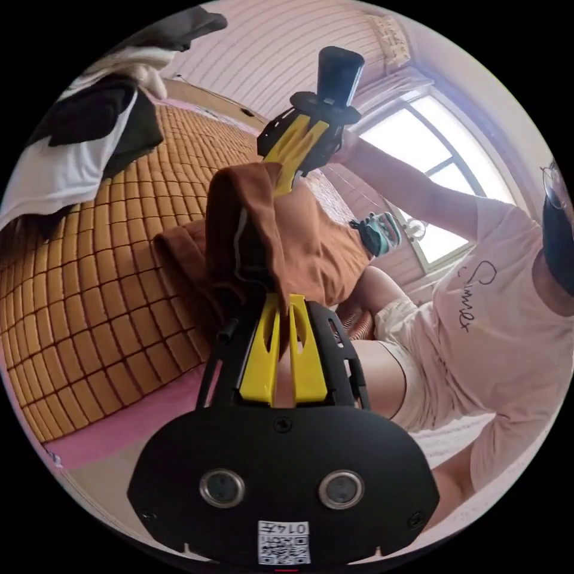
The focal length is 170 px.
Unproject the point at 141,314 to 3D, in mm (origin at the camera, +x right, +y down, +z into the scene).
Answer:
(-182, 27, 161)

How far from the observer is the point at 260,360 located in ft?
0.245

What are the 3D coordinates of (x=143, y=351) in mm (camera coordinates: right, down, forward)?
(-171, 70, 148)

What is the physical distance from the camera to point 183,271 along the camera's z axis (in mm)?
210

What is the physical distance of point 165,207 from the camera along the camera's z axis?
0.228 meters

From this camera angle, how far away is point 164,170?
0.803 feet

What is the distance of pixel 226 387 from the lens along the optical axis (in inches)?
2.42

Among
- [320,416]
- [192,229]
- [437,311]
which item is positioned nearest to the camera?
[320,416]

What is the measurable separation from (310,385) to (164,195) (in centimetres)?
36.3

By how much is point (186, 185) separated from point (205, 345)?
31.9 centimetres

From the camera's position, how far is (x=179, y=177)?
0.267m

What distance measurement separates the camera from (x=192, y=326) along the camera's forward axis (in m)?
0.207

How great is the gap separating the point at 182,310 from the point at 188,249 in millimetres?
87

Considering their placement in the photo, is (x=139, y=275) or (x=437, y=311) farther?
(x=437, y=311)

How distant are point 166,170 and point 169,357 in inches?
14.80

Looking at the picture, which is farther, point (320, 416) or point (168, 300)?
point (168, 300)

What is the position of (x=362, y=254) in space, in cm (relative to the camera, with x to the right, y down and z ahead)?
(41.5, -21.3, 87.1)

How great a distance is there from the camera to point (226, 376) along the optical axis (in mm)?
66

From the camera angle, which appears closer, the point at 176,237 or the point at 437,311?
the point at 176,237

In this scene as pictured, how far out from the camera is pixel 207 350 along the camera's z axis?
20.8 centimetres

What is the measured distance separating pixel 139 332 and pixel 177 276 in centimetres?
9.5

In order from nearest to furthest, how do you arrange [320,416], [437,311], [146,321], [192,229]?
[320,416] < [146,321] < [192,229] < [437,311]

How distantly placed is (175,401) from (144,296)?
5.44 inches
